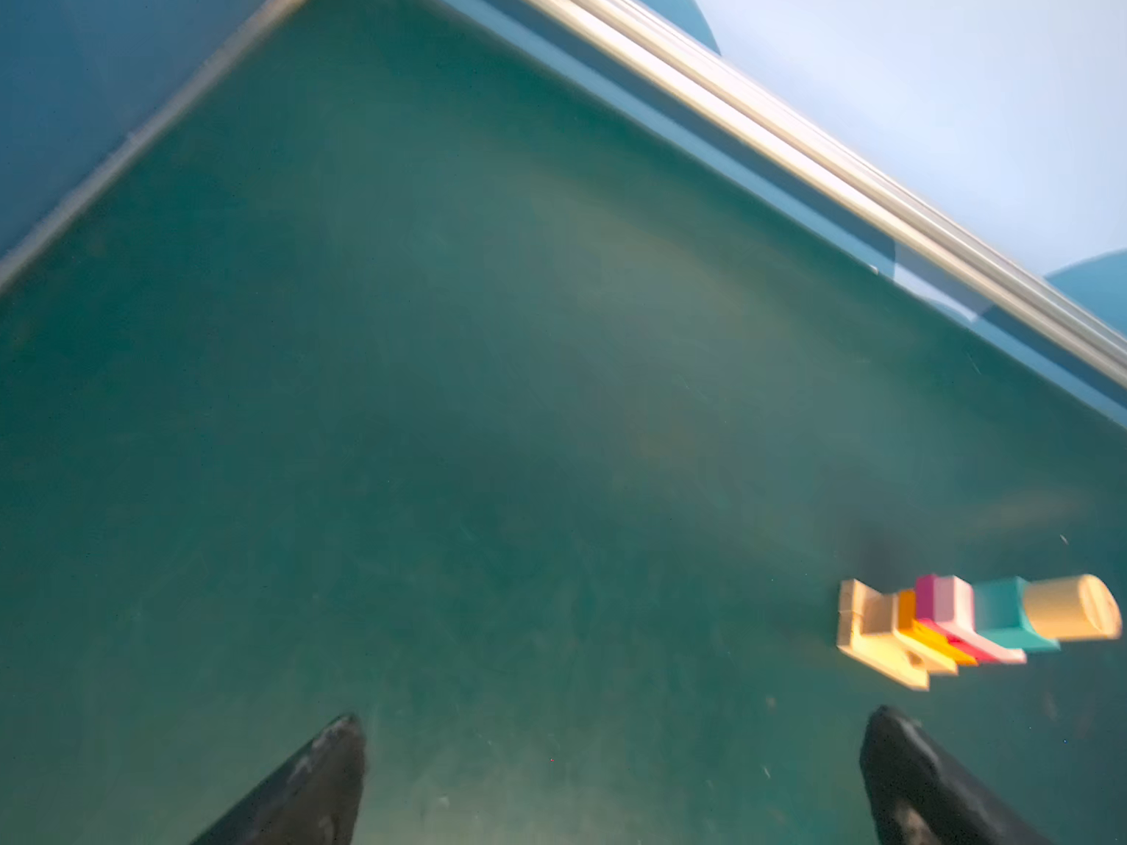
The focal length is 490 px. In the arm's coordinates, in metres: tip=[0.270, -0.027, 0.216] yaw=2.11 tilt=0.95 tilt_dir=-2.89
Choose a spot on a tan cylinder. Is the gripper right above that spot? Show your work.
Tan cylinder: at (1073, 610)
Spot straight below the gripper: (470, 709)
Error right in the picture ≈ 0.289 m
Error up in the picture ≈ 0.041 m
Picture right, in the arm's axes = (cos(yaw), sin(yaw)) = (cos(2.11), sin(2.11)) = (-0.513, 0.858)
Picture up, in the arm's axes = (-sin(yaw), cos(yaw)) = (-0.858, -0.513)
Move = error right · picture right + error up · picture up = 0.289 · (-0.513, 0.858) + 0.041 · (-0.858, -0.513) = (-0.183, 0.227) m
Goal = tip + move = (0.270, -0.027) + (-0.183, 0.227) = (0.087, 0.200) m
Length of the move = √((-0.183)² + 0.227²) = 0.292 m
Lined up (within 0.02 m)? 0.292 ≥ 0.02, so no
